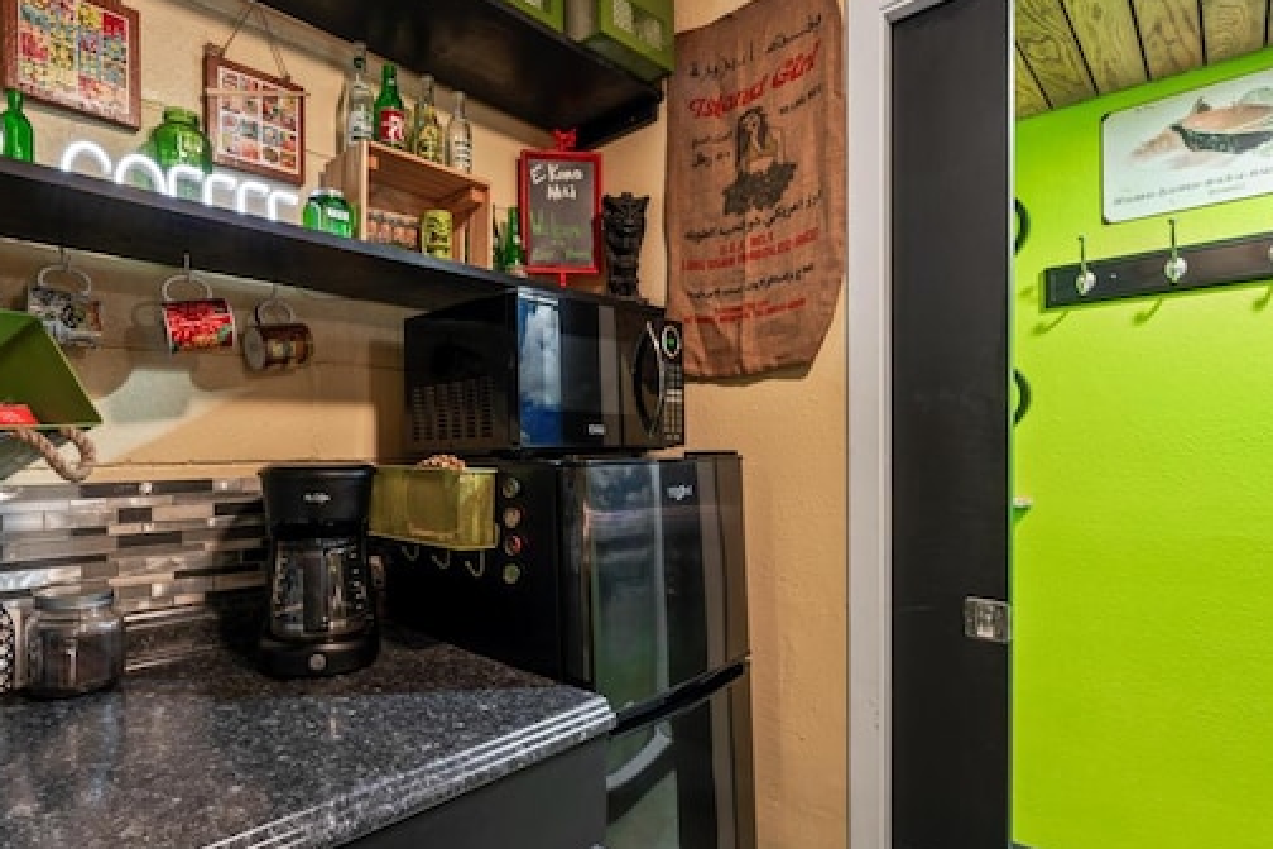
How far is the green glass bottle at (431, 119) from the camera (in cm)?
138.3
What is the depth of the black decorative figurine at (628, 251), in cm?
156.5
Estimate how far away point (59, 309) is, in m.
1.003
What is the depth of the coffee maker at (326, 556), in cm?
100.0
